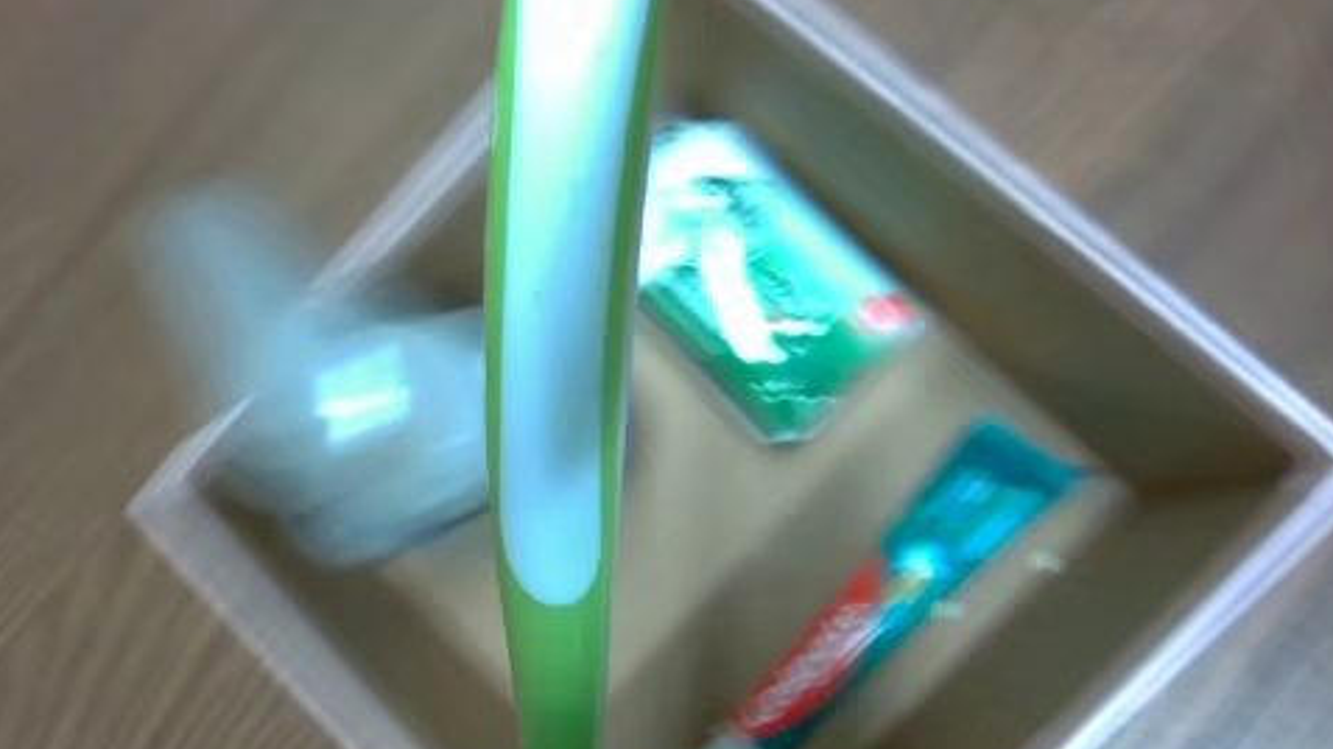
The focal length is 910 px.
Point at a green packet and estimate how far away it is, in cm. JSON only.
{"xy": [786, 311], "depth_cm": 26.2}
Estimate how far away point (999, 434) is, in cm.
27.5
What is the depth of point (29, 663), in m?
0.337
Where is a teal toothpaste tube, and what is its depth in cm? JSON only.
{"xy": [999, 482], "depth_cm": 27.2}
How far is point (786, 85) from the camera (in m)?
0.220
